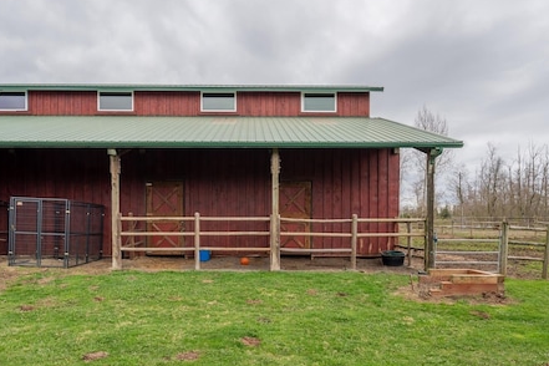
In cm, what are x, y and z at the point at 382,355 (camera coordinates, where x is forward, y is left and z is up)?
(421, -125, -200)

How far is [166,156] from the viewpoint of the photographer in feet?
38.8

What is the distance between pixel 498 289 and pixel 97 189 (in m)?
11.0

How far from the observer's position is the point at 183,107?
46.4 ft

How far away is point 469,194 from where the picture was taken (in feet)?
153

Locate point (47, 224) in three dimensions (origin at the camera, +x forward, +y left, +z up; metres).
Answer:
(10.37, 6.47, -1.20)

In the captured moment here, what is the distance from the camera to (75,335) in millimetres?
4673

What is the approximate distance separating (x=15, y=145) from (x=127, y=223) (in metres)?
3.85

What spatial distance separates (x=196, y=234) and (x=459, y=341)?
238 inches

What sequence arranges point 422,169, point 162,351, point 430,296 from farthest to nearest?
point 422,169, point 430,296, point 162,351

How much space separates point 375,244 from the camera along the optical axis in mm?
11545

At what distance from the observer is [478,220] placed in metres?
34.1

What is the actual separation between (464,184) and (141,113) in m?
44.4

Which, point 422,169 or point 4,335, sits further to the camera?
point 422,169

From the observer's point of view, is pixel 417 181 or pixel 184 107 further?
pixel 417 181

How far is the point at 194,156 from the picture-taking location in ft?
38.9

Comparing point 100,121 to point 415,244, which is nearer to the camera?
point 100,121

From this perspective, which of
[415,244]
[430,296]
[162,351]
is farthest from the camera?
[415,244]

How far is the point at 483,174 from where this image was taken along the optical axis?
4512 cm

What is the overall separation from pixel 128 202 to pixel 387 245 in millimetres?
8298

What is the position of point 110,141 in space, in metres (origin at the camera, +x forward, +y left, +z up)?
(9.23, 4.10, 1.02)

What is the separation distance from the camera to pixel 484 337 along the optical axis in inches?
190

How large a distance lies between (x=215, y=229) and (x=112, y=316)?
251 inches
